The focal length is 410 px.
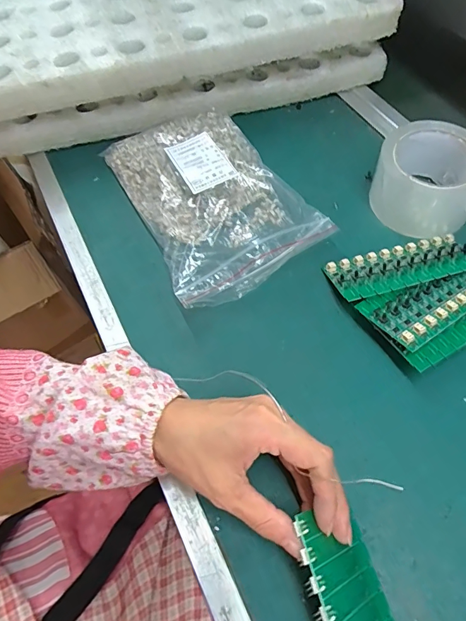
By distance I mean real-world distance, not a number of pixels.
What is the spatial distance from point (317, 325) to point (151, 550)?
0.26m

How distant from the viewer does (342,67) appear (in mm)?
495

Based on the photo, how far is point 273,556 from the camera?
10.91 inches

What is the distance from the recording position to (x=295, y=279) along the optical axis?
0.37 meters

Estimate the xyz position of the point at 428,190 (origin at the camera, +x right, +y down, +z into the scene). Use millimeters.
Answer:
(192, -118, 379)

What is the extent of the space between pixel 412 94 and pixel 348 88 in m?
0.09

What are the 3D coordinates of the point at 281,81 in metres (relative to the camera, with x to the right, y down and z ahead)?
(0.061, -0.287, 0.489)

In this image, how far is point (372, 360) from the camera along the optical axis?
1.116ft

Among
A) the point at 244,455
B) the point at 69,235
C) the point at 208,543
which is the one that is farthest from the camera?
the point at 69,235

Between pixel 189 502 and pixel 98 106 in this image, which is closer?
pixel 189 502

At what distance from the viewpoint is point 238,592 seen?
0.27 meters

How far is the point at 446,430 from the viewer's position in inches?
12.21

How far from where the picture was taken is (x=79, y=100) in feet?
1.47

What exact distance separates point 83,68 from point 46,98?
5.1 centimetres

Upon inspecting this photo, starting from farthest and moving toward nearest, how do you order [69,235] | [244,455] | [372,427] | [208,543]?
[69,235] > [372,427] > [208,543] > [244,455]

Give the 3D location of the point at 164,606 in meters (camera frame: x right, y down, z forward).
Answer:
(-0.059, 0.263, 0.382)

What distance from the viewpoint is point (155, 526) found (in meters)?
0.42

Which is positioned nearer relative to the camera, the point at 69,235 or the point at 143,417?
the point at 143,417

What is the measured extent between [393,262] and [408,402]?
12.9 centimetres

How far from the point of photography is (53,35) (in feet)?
1.54

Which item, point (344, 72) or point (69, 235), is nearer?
point (69, 235)

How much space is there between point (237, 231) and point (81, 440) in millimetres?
206

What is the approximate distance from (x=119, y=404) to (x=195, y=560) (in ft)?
0.38
